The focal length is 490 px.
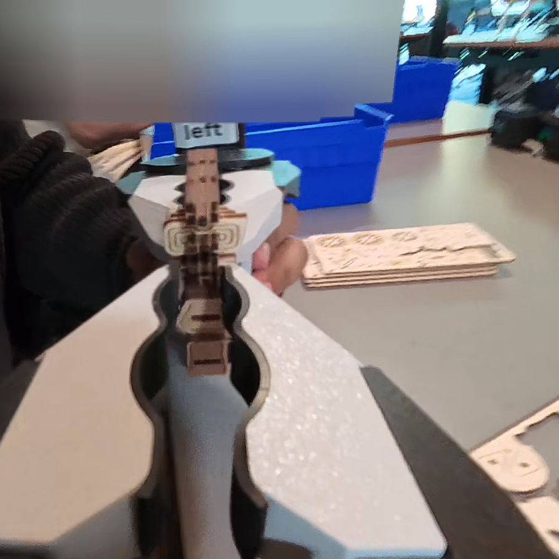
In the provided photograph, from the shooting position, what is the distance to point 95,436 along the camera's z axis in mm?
73

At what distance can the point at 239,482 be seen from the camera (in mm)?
71

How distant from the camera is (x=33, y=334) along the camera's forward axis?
1.156 feet

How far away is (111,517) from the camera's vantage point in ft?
0.205

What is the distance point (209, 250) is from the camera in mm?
145

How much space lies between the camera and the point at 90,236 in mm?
335

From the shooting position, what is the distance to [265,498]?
6.8 cm

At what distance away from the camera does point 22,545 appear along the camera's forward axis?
2.23 inches
